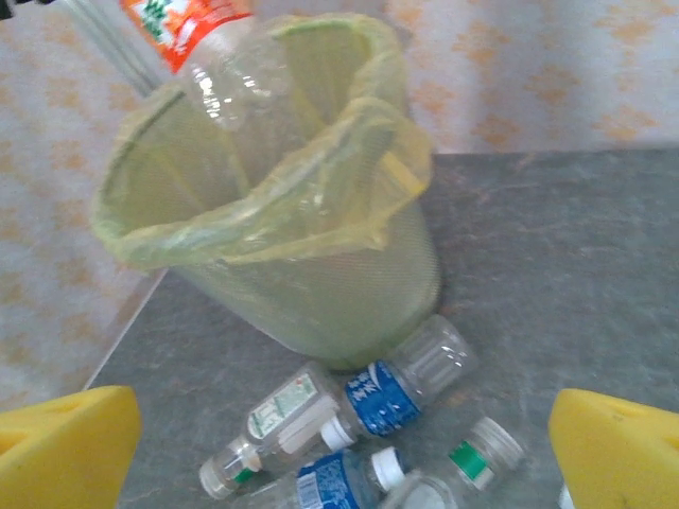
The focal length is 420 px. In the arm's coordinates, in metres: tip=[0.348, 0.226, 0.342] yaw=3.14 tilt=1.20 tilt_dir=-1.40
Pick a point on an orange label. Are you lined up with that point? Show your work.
Orange label: at (173, 25)
Going straight down, the gripper lands: below the image
Gap right in the image: about -0.079 m
Gap up in the image: about 0.200 m
Image right, in the arm's axes = (cos(yaw), sin(yaw)) = (cos(3.14), sin(3.14)) = (-1.000, 0.002)
Image up, in the arm's axes = (-sin(yaw), cos(yaw)) = (-0.002, -1.000)
Move = gap right * image right + gap up * image up = -0.079 * (-1.000, 0.002) + 0.200 * (-0.002, -1.000) = (0.079, -0.200) m
Target = tip + move = (0.348, 0.226) + (0.079, -0.200) = (0.427, 0.026) m
Length of the move = sqrt(0.079^2 + (-0.200)^2) = 0.215 m
Lined up (within 0.02 m)? 0.215 >= 0.02, so no
